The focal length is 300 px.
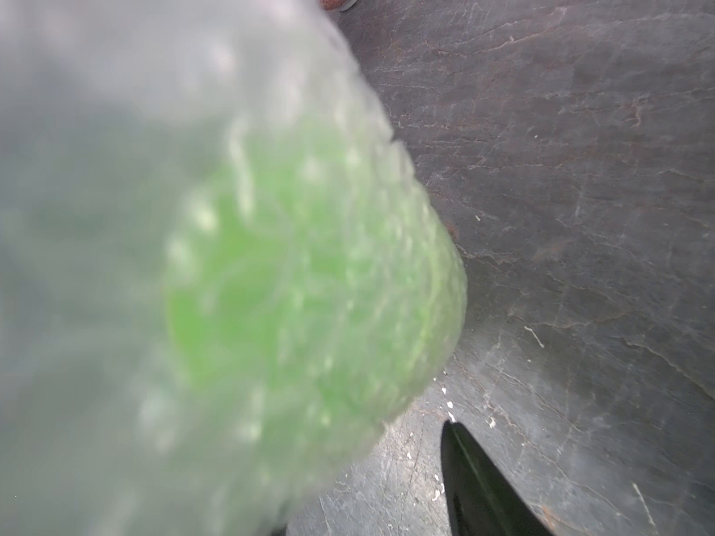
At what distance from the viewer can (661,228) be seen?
0.167 m

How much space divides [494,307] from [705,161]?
0.139m

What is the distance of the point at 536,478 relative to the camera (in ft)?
0.549

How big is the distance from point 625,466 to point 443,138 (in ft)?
0.823

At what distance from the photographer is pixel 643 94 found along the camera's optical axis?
0.192 m

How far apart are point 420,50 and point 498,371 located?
12.75 inches

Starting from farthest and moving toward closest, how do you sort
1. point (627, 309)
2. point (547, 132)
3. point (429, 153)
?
point (429, 153)
point (547, 132)
point (627, 309)

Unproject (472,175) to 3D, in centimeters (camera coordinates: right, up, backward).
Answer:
(9.7, 7.3, -24.9)

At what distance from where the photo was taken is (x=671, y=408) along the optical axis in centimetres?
14.5

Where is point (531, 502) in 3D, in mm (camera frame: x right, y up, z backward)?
(98, -123, -165)

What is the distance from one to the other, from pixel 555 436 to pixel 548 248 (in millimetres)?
108

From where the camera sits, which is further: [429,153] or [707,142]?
[429,153]

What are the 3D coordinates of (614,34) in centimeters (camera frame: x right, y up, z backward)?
(19.0, 16.1, -21.4)

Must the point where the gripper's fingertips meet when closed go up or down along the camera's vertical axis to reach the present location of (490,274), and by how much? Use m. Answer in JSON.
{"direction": "up", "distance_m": 0.046}

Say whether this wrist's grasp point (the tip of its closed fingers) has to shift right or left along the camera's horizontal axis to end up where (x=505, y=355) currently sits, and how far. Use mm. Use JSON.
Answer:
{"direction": "right", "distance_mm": 94}

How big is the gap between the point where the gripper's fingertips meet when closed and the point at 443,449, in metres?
0.034

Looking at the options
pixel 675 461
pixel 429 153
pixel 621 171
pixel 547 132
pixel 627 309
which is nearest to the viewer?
pixel 675 461

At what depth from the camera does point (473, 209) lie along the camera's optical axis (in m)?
0.239

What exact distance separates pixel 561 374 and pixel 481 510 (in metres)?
0.138

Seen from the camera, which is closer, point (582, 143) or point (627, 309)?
point (627, 309)

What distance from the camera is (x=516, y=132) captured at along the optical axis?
236mm

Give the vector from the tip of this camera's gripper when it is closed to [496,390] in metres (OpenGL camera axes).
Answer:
(0.087, -0.024, -0.097)

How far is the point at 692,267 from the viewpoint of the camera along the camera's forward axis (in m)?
0.155

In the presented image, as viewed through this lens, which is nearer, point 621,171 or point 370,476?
point 621,171

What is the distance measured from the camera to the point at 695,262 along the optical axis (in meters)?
0.155

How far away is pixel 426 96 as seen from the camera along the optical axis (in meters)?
0.307

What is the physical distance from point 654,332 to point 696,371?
0.022 m
